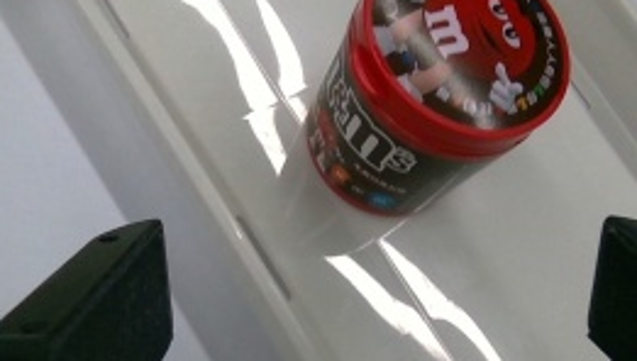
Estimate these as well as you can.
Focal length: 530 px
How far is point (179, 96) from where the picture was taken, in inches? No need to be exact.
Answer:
Depth: 8 inches.
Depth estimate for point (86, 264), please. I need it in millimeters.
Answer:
It's about 79 millimeters away.
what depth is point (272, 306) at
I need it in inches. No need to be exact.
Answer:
About 6 inches.
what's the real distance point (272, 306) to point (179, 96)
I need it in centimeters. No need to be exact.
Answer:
About 10 centimeters, straight-line.
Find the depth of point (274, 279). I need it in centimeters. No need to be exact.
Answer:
Depth: 19 centimeters.
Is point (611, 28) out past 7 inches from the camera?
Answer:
Yes
